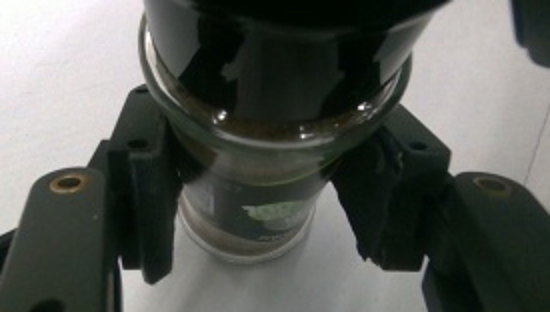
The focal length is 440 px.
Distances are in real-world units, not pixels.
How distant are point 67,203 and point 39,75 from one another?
0.384 feet

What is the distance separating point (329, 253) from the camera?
13.2 centimetres

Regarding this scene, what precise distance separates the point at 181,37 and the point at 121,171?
0.03 metres

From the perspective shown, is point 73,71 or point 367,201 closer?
point 367,201

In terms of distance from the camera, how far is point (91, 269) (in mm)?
43

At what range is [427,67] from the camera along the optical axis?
16.8cm

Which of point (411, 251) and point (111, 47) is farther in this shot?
point (111, 47)

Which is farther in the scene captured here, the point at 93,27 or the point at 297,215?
the point at 93,27

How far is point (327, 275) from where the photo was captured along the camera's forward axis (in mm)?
129

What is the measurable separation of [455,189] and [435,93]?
111 mm

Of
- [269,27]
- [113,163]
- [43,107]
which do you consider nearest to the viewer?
[269,27]

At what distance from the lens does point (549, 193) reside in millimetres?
150

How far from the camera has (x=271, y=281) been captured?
0.13m

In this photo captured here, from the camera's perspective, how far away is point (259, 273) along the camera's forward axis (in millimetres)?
126

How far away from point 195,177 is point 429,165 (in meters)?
0.04

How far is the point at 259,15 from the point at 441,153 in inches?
1.63

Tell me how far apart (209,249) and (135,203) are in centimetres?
5.8

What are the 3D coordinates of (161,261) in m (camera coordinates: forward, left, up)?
(0.071, 0.019, -0.017)

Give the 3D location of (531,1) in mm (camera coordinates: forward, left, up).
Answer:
(43, -24, 14)

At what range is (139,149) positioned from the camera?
6.5 cm

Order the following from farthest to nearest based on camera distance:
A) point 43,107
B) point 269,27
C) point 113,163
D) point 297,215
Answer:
1. point 43,107
2. point 297,215
3. point 113,163
4. point 269,27

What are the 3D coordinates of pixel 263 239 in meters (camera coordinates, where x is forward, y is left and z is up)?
(0.097, 0.003, -0.018)

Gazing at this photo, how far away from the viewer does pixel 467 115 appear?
0.16 m
